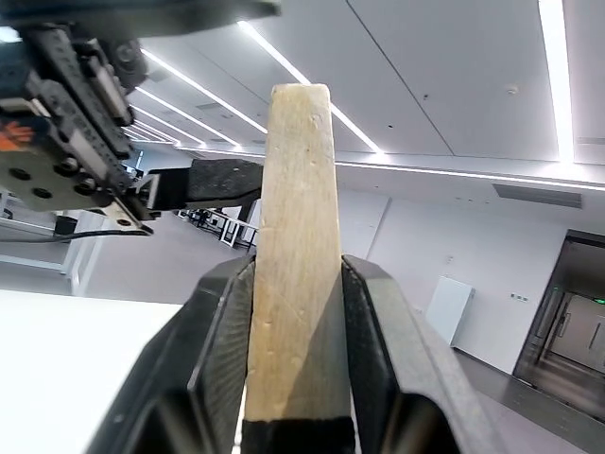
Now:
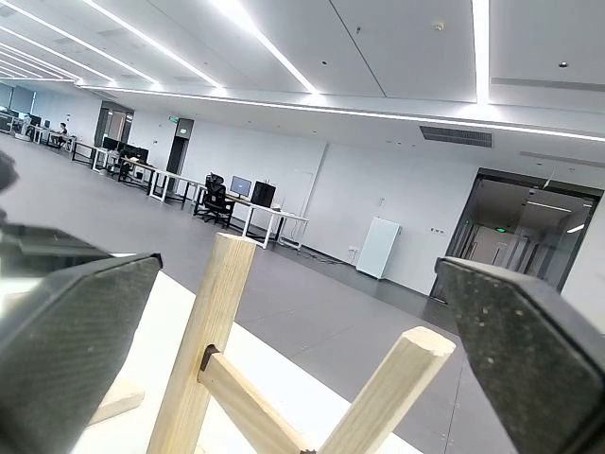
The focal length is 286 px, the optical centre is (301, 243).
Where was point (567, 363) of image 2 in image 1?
on the gripper
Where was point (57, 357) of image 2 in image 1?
on the gripper
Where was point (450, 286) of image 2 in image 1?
on the gripper
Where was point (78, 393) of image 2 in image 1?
on the gripper
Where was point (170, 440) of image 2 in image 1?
out of view
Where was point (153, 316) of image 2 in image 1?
hidden
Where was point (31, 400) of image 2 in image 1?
on the gripper
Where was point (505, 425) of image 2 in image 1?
on the gripper
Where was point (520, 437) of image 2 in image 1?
on the gripper
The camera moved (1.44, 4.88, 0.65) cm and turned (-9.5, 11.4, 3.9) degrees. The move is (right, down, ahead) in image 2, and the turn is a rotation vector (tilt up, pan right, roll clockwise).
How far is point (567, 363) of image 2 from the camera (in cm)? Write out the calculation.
Same point in image 1: it moves with the camera, so can't triangulate
Depth by eye ~ 5.1 cm
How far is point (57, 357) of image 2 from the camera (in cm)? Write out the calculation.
Same point in image 1: it moves with the camera, so can't triangulate
Depth by eye ~ 5.5 cm
